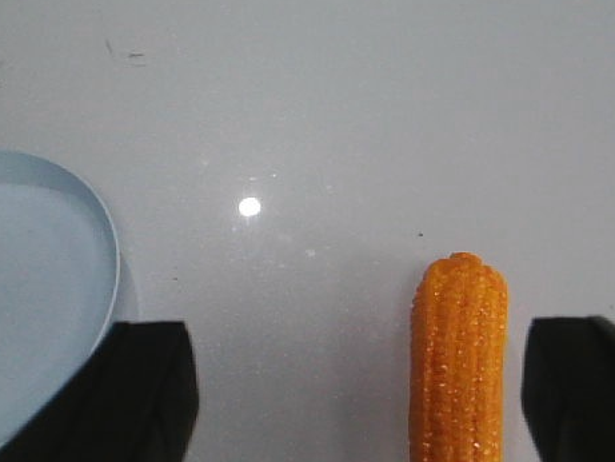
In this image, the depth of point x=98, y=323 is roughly 36.2 centimetres.
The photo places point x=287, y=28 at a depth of 46.7 centimetres.
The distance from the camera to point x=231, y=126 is 42.7 centimetres.
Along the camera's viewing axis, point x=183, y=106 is 43.7 centimetres out.
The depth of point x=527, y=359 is 10.9 centimetres.
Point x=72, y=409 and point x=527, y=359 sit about 7.0 centimetres from each other.
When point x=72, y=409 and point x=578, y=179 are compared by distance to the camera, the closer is point x=72, y=409.
